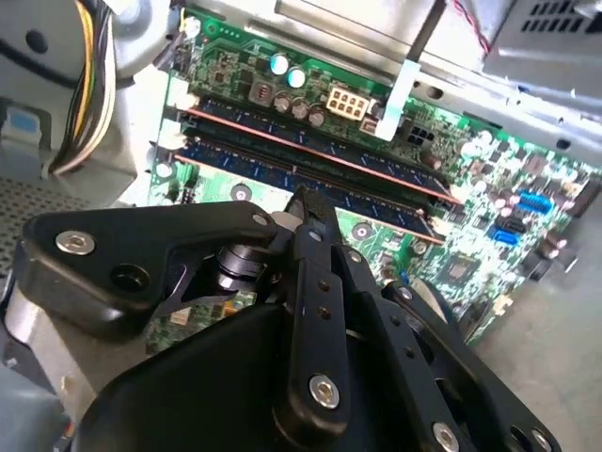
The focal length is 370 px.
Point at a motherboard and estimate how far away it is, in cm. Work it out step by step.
Location: (461, 206)
Opposite edges: (166, 98), (568, 269)
Span in pixels = √((568 − 166)² + (269 − 98)²) = 437 px
True span ≈ 24.8 cm
Distance from the camera = focal length × true span ÷ span in pixels = 370 × 24.8 ÷ 437 = 21.0 cm
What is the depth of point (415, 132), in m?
0.19
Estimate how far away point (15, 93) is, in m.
0.19
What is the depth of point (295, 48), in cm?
18.3
